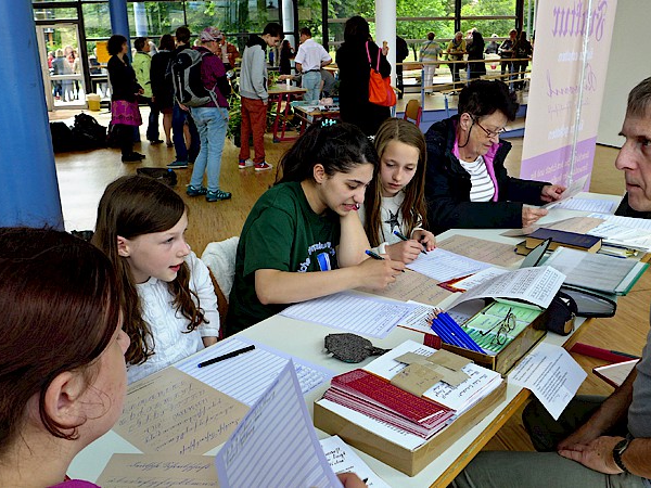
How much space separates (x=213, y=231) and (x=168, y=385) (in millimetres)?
3655

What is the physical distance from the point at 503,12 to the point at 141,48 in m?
9.05

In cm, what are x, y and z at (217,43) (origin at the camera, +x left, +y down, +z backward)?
(111, -206, -630)

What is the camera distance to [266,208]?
1.85 meters

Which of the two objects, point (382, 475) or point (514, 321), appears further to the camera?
point (514, 321)

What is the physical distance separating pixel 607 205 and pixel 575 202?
16 centimetres

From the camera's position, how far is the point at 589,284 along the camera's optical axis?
1847 millimetres

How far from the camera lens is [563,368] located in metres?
1.42

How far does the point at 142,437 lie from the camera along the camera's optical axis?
116 cm

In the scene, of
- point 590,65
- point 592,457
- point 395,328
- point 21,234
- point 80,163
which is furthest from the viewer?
point 80,163

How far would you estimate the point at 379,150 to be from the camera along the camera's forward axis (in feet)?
7.78

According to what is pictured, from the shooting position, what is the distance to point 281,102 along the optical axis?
10091 mm

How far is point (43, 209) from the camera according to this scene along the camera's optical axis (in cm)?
314

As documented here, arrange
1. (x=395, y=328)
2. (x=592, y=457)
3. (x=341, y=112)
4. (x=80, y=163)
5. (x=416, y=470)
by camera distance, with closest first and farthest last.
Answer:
(x=416, y=470), (x=592, y=457), (x=395, y=328), (x=341, y=112), (x=80, y=163)

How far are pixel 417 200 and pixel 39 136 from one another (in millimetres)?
1889

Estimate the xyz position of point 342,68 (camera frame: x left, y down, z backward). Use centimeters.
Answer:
(-17, -177, -611)

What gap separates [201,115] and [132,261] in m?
4.47

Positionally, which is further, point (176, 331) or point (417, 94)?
point (417, 94)

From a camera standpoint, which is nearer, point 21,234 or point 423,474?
point 21,234

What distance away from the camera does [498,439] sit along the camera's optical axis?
2264 millimetres

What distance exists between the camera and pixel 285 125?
10.2m

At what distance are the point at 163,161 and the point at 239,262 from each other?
6.51 meters

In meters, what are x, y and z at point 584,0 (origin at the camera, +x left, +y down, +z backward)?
(-1.42, -1.34, -3.26)
